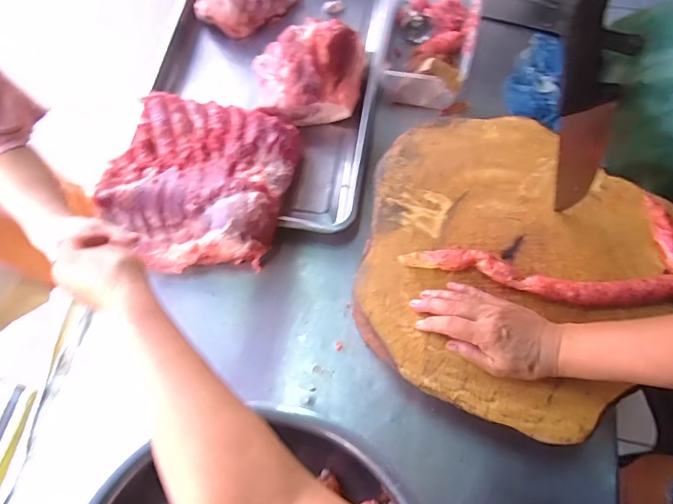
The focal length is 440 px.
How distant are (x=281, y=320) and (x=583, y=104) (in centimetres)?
44.9

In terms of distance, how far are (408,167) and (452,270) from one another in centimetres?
16.6

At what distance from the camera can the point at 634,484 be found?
2.299ft

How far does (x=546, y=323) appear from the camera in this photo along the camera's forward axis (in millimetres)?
496

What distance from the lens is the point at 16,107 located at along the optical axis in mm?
584

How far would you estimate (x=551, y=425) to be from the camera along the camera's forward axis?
48.9 cm

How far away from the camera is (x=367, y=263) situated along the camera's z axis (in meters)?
0.573

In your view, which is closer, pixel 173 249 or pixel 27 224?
pixel 27 224

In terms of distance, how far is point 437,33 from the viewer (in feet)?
2.668

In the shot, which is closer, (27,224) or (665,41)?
(27,224)

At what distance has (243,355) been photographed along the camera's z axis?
0.620 meters

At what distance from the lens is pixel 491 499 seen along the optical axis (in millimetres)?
546

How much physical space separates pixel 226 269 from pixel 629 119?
0.805 metres

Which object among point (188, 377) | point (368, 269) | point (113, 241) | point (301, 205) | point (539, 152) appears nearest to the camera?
point (188, 377)

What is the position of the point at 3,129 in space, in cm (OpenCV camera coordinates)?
(-43.7, -16.1, 56.9)

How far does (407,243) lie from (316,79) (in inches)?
12.61

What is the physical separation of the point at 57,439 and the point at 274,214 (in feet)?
1.411

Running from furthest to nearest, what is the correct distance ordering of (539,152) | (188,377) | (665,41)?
(665,41) → (539,152) → (188,377)

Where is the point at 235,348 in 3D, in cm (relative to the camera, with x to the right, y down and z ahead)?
(-14.4, 13.8, 62.2)

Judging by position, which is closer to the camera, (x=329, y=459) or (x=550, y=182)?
(x=329, y=459)

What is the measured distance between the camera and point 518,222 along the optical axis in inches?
23.30

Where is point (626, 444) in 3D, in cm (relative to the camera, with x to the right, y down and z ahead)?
(73.0, 48.8, 113.8)

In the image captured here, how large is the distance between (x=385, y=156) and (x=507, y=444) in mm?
416
